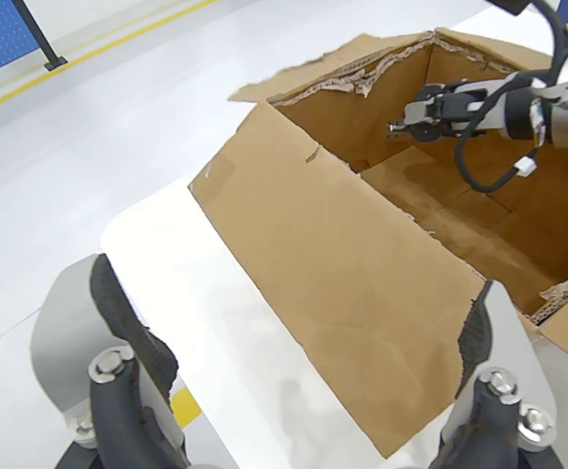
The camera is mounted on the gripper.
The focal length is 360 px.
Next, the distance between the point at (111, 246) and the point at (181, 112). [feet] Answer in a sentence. The point at (181, 112) lies at a distance from the point at (111, 246) of about 5 feet.
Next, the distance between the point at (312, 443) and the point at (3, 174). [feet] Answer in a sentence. The point at (3, 174) lies at a distance from the point at (312, 443) of about 7 feet.
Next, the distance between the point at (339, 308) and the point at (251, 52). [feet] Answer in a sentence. The point at (251, 52) lies at a distance from the point at (339, 308) of about 7 feet.
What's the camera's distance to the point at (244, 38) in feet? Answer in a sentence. By my estimate, the point at (244, 38) is 7 feet from the camera.
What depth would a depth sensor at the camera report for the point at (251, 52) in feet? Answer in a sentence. By my estimate, the point at (251, 52) is 7 feet from the camera.
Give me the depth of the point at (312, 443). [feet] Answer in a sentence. The point at (312, 443) appears at a camera distance of 1 foot.
